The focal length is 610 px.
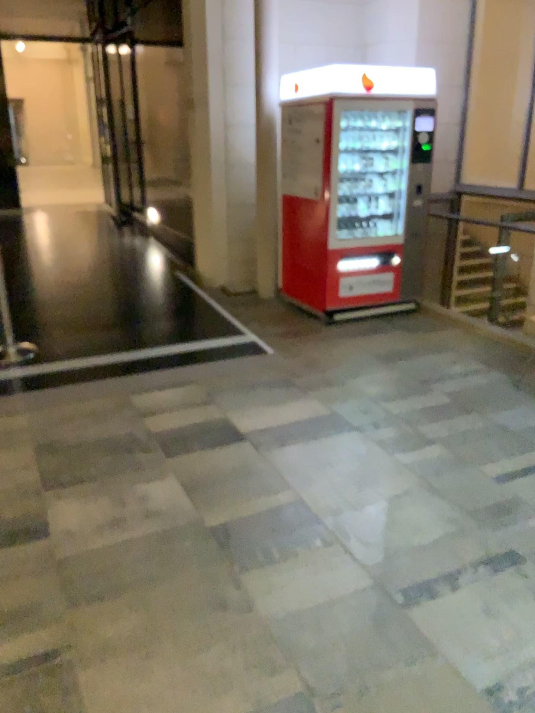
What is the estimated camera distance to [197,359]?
14.4 feet

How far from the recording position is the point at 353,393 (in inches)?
152

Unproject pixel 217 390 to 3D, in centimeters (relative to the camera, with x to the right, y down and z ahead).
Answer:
(-32, 27, 390)

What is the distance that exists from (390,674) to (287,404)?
6.53ft

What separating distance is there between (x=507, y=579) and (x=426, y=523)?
40 centimetres

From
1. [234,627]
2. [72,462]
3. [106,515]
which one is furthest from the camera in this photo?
[72,462]

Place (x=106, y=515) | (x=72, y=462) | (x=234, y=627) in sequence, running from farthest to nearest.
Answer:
(x=72, y=462) → (x=106, y=515) → (x=234, y=627)

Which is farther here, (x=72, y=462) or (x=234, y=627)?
(x=72, y=462)

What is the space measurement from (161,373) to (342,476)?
1726mm

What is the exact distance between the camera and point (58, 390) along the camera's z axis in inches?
155

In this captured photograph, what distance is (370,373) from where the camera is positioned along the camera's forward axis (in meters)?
4.18

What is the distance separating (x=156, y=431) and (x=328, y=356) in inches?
62.9

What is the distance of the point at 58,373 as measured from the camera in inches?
163

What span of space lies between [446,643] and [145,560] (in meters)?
1.13

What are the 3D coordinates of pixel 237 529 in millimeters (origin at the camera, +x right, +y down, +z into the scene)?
(-123, 753, 2527)

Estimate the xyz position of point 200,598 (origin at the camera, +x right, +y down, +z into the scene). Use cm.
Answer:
(-23, 89, 215)

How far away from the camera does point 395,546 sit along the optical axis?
241 centimetres

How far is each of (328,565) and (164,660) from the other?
71 centimetres

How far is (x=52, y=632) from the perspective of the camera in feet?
6.56

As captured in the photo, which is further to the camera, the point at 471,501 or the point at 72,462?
the point at 72,462

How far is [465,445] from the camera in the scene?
3182 millimetres

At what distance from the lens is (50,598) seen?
215 centimetres

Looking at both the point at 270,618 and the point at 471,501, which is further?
the point at 471,501
